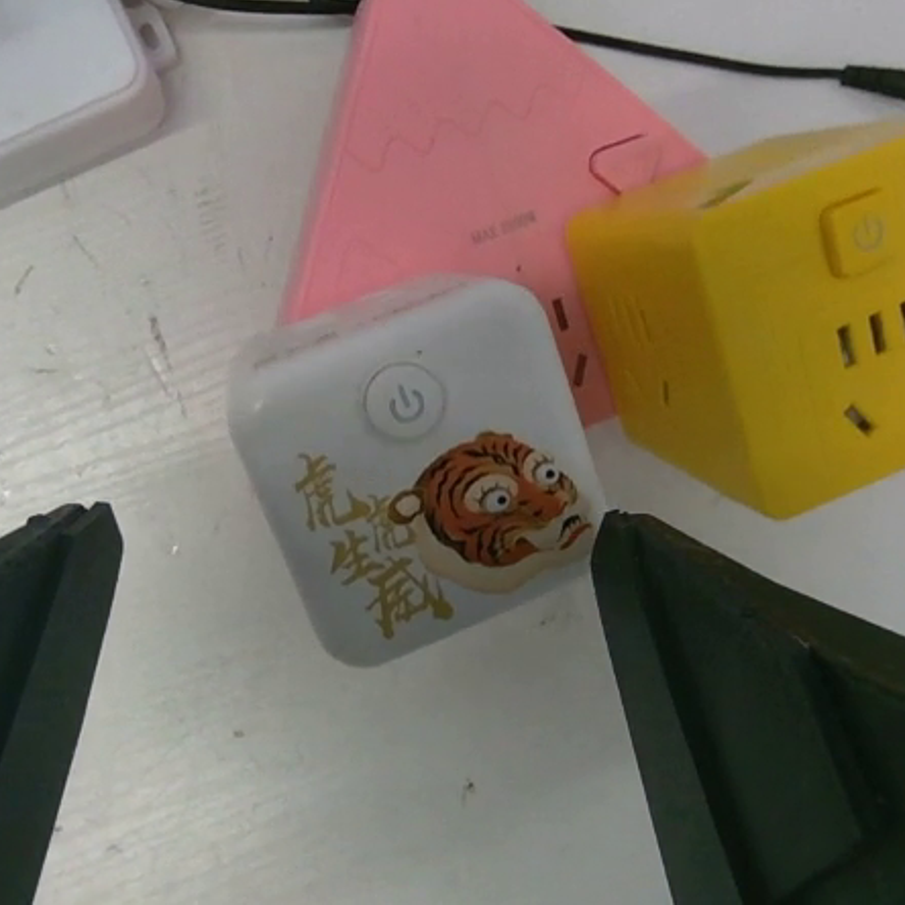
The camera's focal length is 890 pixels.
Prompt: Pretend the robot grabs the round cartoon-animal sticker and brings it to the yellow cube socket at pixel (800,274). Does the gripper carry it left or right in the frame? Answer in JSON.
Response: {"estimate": "right"}

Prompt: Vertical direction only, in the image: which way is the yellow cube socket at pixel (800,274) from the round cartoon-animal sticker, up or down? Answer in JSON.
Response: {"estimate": "up"}

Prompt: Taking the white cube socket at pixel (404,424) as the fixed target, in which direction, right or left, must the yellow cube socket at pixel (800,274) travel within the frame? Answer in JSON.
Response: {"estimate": "left"}

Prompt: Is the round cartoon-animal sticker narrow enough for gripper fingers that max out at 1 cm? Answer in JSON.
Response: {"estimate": false}

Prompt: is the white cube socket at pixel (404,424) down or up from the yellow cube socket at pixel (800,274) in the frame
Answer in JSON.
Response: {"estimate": "down"}

